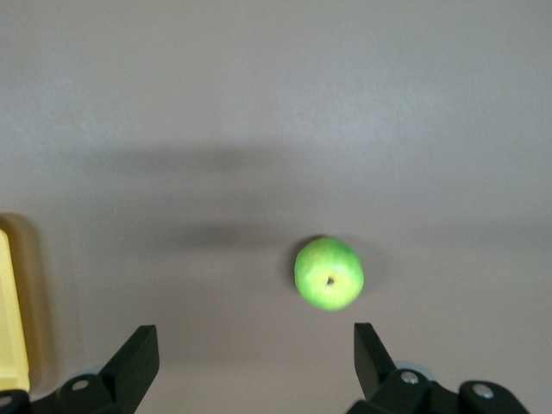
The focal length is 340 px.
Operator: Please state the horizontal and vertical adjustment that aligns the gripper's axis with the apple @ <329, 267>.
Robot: It's 66 mm to the right and 24 mm down.
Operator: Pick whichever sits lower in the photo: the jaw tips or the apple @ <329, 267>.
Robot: The jaw tips are lower in the photo.
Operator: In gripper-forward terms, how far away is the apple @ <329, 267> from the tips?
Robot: About 182 mm, forward only.
